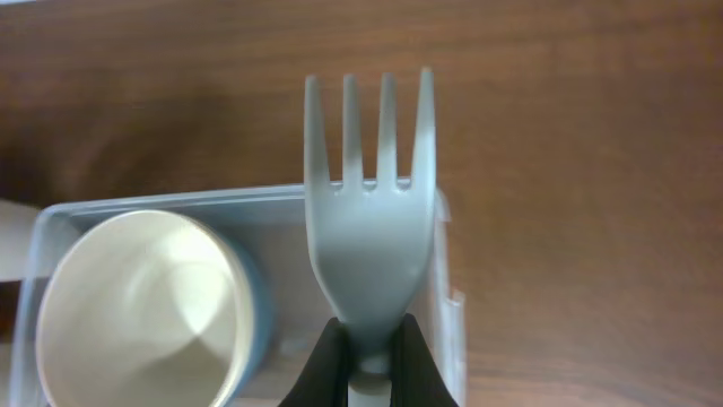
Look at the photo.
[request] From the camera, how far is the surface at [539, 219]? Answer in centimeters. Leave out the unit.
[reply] 31.3
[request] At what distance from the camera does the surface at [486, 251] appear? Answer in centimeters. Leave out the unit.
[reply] 31.6
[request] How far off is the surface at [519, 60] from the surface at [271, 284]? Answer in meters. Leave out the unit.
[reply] 0.314
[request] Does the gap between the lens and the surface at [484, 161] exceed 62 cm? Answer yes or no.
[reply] no
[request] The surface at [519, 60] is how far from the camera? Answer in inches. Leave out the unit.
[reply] 13.5
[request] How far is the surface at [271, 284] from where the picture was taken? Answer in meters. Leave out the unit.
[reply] 0.345
